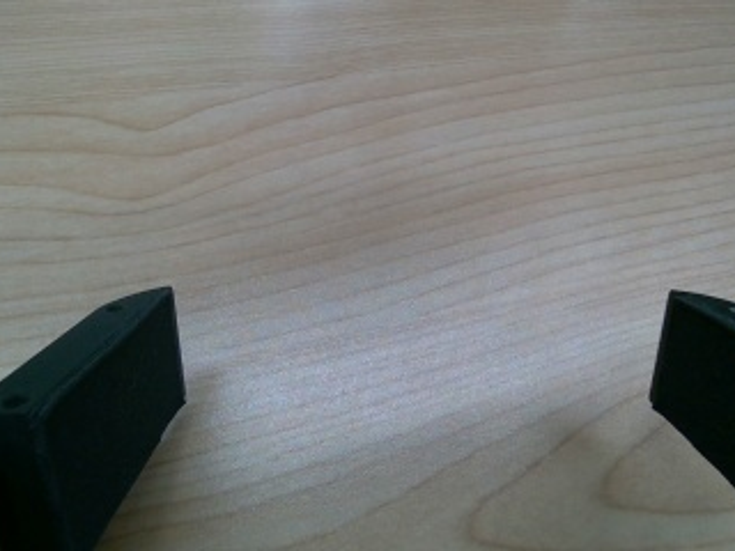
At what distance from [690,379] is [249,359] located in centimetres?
8.3

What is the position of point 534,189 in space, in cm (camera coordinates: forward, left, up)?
(13.8, -4.6, 2.4)

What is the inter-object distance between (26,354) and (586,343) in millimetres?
122

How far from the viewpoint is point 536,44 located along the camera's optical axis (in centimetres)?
17.3

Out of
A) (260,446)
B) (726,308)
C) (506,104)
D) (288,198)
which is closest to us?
(726,308)

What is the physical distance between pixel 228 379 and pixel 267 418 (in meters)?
0.012

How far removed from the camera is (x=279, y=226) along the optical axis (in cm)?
12.5

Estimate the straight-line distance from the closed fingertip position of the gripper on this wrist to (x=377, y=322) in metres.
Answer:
0.008

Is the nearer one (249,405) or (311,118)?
(249,405)

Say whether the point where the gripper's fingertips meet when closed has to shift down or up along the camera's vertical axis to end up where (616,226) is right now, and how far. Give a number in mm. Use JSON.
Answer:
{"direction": "up", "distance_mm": 21}

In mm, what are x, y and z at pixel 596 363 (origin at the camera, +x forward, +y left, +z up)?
(112, -52, -20)

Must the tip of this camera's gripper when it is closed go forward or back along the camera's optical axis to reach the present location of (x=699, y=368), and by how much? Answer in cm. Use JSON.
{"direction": "back", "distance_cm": 3.4}

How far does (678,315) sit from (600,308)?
1.46 inches

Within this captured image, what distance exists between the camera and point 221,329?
0.110 metres

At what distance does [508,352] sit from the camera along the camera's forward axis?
0.112 meters

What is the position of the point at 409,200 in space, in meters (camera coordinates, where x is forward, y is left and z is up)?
(0.132, -0.011, 0.020)

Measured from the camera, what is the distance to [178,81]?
15.0 centimetres

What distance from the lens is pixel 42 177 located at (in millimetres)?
128

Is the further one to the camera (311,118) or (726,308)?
(311,118)

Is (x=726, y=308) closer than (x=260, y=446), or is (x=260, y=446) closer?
(x=726, y=308)

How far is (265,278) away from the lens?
0.117 m

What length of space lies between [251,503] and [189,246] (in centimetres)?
6.1

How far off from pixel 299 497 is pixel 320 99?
110mm

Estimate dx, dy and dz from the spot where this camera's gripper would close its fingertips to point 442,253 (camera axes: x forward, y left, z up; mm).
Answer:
(11, -8, 13)

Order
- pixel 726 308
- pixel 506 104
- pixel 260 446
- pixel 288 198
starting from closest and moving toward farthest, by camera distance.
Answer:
pixel 726 308 → pixel 260 446 → pixel 288 198 → pixel 506 104

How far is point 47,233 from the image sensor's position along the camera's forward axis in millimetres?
120

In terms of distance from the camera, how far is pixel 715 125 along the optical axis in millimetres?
158
